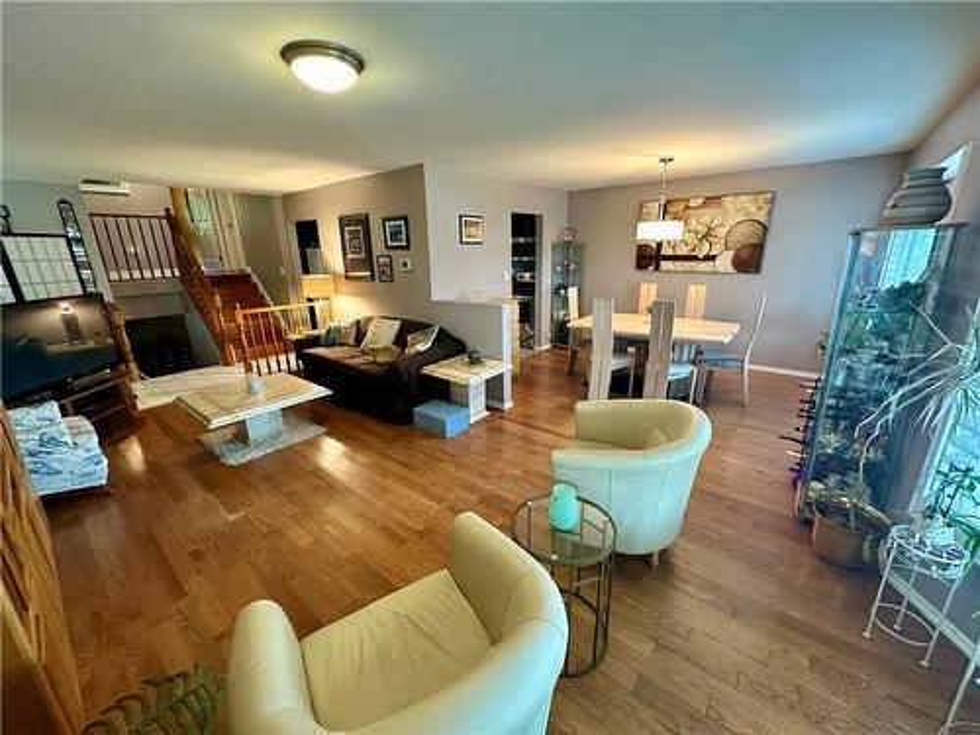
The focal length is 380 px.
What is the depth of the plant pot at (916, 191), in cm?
184.9
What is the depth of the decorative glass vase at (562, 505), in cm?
151.7
